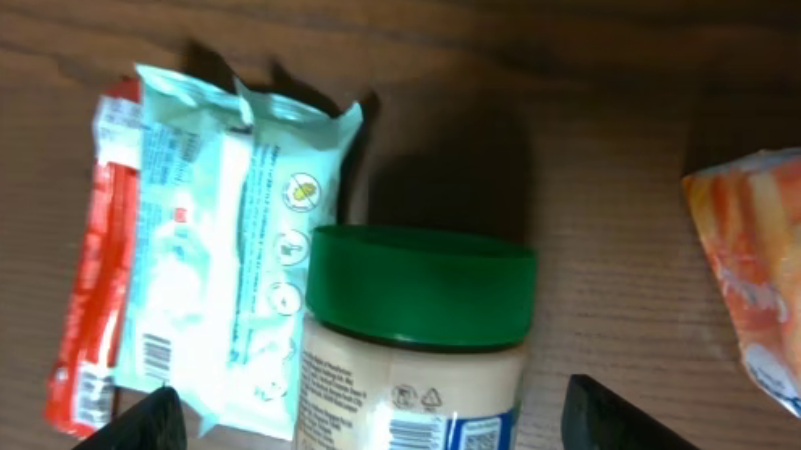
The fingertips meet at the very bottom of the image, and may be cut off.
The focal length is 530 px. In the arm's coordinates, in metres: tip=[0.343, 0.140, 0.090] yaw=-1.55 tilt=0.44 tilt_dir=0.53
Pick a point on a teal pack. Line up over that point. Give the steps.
Teal pack: at (244, 150)
Spot straight below the gripper: (393, 372)
Offset right in the picture ~ -0.057 m
Offset up in the picture ~ 0.059 m
Picture right, in the arm's axes = (cos(yaw), sin(yaw)) = (cos(-1.55), sin(-1.55)) = (0.021, -1.000)
Picture up, in the arm's axes = (-sin(yaw), cos(yaw)) = (1.000, 0.021)
Move = offset right * picture right + offset up * picture up = -0.057 * (0.021, -1.000) + 0.059 * (1.000, 0.021) = (0.058, 0.058) m
Target = tip + move = (0.343, 0.140) + (0.058, 0.058) = (0.401, 0.198) m
Distance to move = sqrt(0.058**2 + 0.058**2) = 0.082 m
Lined up before the move (within 0.02 m)? 0.082 >= 0.02, so no
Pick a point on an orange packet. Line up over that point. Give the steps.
Orange packet: at (79, 407)
Spot straight below the gripper: (393, 372)
Offset right in the picture ~ -0.143 m
Offset up in the picture ~ -0.044 m
Picture right, in the arm's axes = (cos(yaw), sin(yaw)) = (cos(-1.55), sin(-1.55)) = (0.021, -1.000)
Picture up, in the arm's axes = (-sin(yaw), cos(yaw)) = (1.000, 0.021)
Move = offset right * picture right + offset up * picture up = -0.143 * (0.021, -1.000) + (-0.044) * (1.000, 0.021) = (-0.047, 0.142) m
Target = tip + move = (0.343, 0.140) + (-0.047, 0.142) = (0.296, 0.282) m
Distance to move = sqrt((-0.047)**2 + 0.142**2) = 0.150 m
Lined up before the move (within 0.02 m)? 0.150 >= 0.02, so no
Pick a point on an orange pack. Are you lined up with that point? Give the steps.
Orange pack: at (785, 205)
Spot straight below the gripper: (393, 372)
Offset right in the picture ~ 0.088 m
Offset up in the picture ~ 0.041 m
Picture right, in the arm's axes = (cos(yaw), sin(yaw)) = (cos(-1.55), sin(-1.55)) = (0.021, -1.000)
Picture up, in the arm's axes = (-sin(yaw), cos(yaw)) = (1.000, 0.021)
Move = offset right * picture right + offset up * picture up = 0.088 * (0.021, -1.000) + 0.041 * (1.000, 0.021) = (0.043, -0.087) m
Target = tip + move = (0.343, 0.140) + (0.043, -0.087) = (0.386, 0.053) m
Distance to move = sqrt(0.043**2 + (-0.087)**2) = 0.097 m
Lined up (within 0.02 m)? 0.097 >= 0.02, so no
